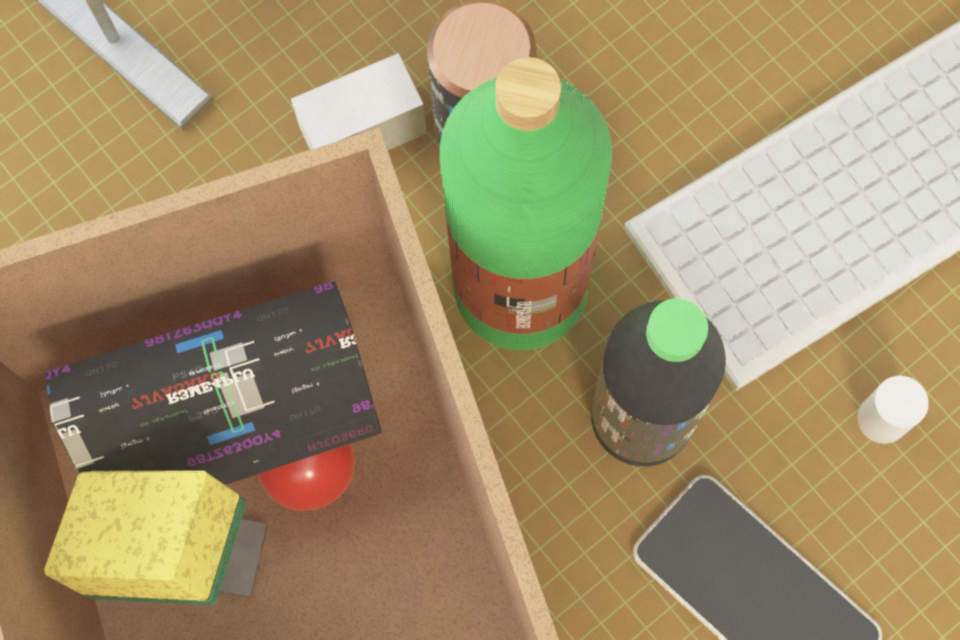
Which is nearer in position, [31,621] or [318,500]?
[31,621]

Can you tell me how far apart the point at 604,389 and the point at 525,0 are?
326 mm

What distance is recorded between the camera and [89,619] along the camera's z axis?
93.3 cm

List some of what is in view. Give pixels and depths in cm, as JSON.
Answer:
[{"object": "keyboard", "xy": [819, 213], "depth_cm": 101.3}, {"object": "box", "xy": [221, 393], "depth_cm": 85.7}]

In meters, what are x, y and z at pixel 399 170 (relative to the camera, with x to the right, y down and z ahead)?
(-0.054, -0.100, 1.043)

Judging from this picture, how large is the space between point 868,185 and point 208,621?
1.661ft

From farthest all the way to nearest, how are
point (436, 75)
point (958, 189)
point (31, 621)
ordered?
1. point (958, 189)
2. point (436, 75)
3. point (31, 621)

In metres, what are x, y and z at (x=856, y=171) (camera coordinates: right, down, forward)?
(0.246, -0.097, 1.020)

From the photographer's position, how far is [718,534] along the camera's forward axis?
3.168 feet

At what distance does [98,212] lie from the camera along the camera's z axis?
1.038 meters

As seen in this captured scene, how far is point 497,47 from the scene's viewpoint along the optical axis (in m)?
0.933

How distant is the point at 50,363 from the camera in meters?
0.959

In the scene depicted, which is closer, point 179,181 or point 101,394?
point 101,394

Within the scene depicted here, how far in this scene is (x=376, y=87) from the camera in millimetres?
1007

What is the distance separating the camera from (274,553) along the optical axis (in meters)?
0.972

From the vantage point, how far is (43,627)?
0.824 m

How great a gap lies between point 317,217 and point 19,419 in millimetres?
221

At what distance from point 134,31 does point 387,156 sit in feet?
1.089
